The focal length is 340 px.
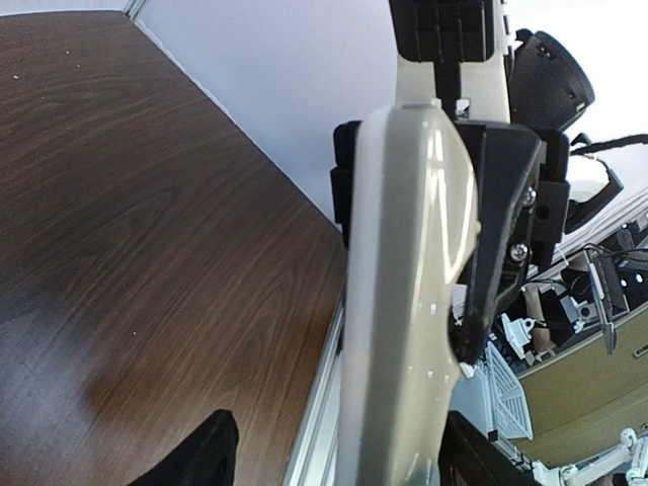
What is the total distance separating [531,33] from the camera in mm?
156

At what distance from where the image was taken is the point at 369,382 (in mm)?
57

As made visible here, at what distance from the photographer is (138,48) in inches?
18.44

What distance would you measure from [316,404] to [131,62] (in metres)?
0.589

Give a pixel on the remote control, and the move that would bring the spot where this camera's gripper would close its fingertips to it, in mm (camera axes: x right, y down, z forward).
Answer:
[405,304], offset (11, -45, -38)

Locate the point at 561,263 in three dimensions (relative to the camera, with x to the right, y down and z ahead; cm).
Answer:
(49.0, 2.2, 61.8)

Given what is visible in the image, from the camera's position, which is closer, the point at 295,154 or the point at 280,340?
the point at 280,340

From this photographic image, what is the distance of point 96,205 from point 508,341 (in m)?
1.346

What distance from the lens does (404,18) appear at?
0.093 m

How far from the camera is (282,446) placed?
0.309m

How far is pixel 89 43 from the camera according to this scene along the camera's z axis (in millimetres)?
378

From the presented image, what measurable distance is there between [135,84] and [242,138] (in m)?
0.214

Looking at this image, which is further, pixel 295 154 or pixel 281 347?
pixel 295 154

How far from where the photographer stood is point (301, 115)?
2.010 feet

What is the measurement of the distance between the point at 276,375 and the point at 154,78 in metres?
0.496

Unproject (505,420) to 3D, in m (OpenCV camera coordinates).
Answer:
(0.525, 0.507, 0.858)

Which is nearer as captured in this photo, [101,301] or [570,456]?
[101,301]

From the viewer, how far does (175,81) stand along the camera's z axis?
0.504 m
